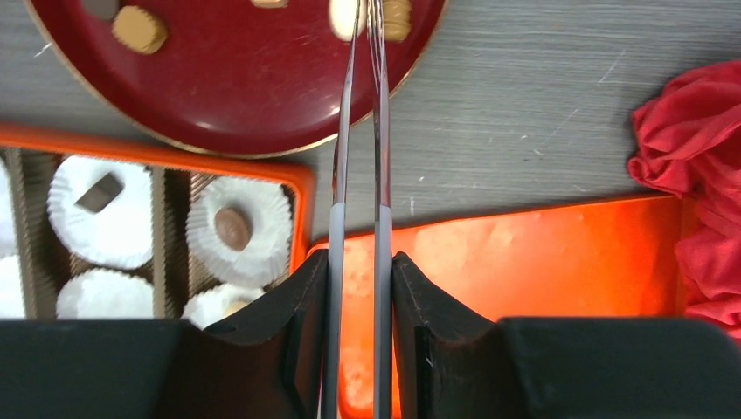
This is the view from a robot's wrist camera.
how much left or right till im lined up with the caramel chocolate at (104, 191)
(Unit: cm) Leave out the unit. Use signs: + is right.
-19.9

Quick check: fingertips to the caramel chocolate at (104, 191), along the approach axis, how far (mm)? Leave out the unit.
118

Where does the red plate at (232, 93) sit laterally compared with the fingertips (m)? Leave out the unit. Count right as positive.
-0.100

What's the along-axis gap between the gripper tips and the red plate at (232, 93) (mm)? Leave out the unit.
177

